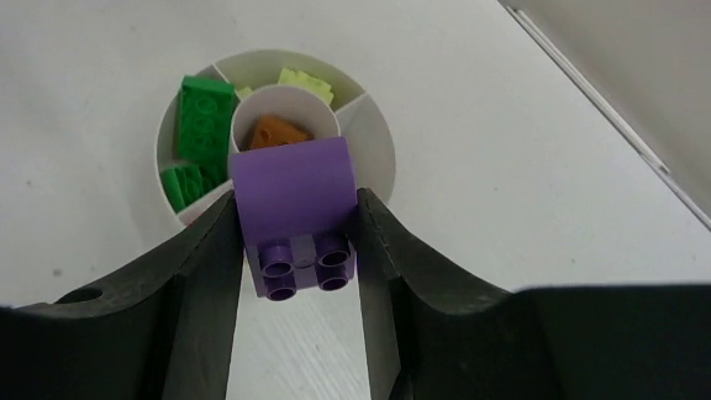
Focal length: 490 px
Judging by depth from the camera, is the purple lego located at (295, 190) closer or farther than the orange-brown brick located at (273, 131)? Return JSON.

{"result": "closer"}

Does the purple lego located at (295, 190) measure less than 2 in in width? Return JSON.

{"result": true}

